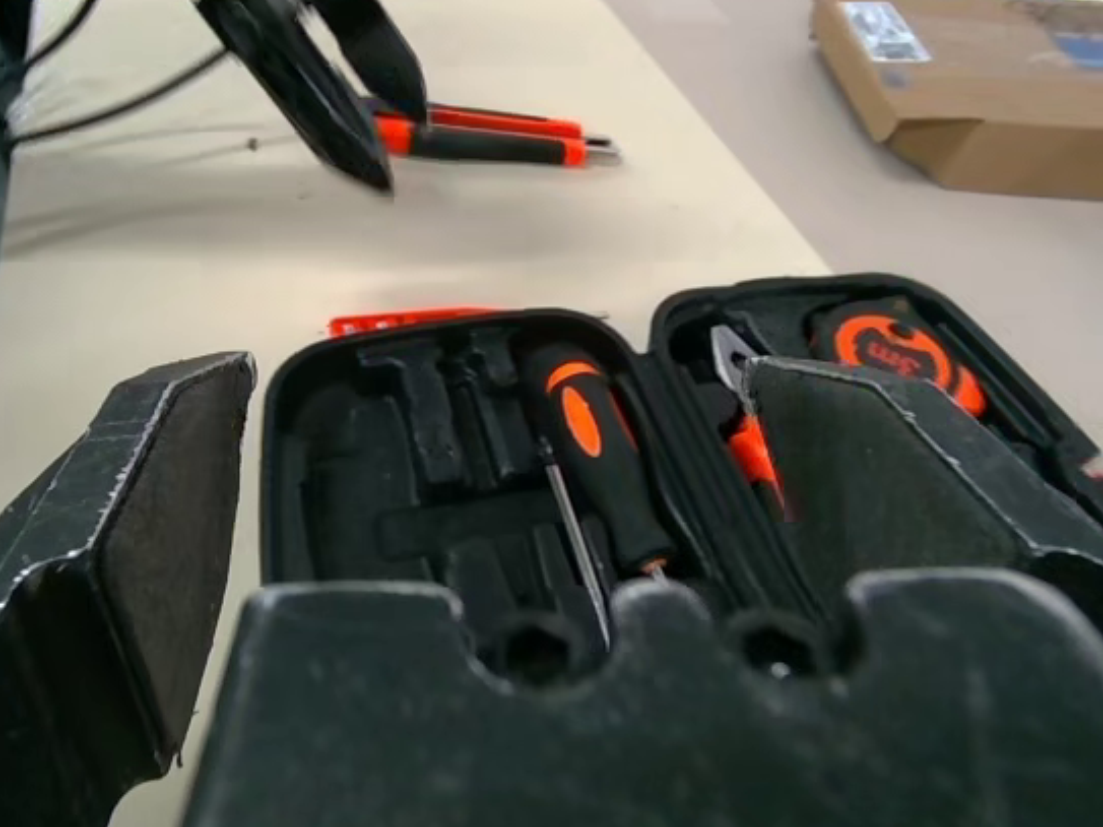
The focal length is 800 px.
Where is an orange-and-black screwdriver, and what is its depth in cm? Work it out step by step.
Pixel: (577, 415)
Edge pixels: (568, 479), (636, 447)
Span in the image = √((636 - 568)² + (479 - 447)²) = 75 px
Actual span ≈ 2.6 cm
Depth = focal length · actual span / span in the image = 800 · 2.6 / 75 = 27.7 cm
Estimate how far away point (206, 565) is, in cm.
8.0
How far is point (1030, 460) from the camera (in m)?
0.282
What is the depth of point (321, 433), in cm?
29.5
